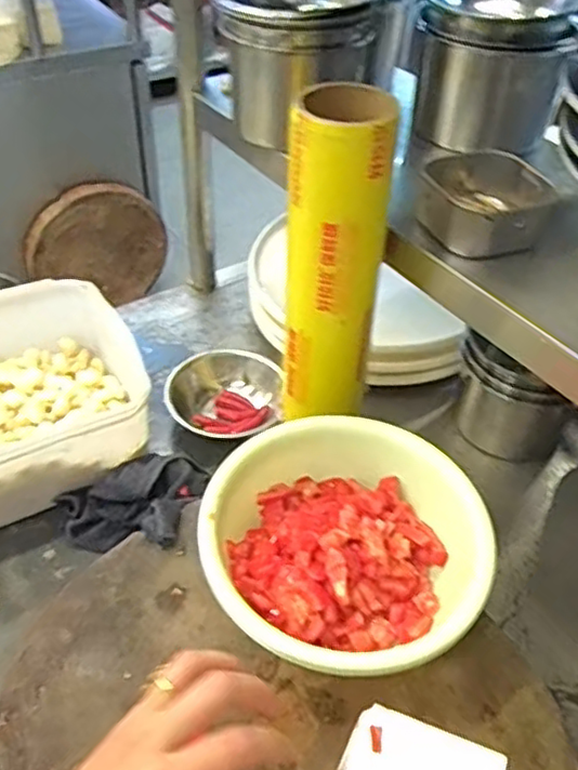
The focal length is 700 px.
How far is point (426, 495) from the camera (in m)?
0.546
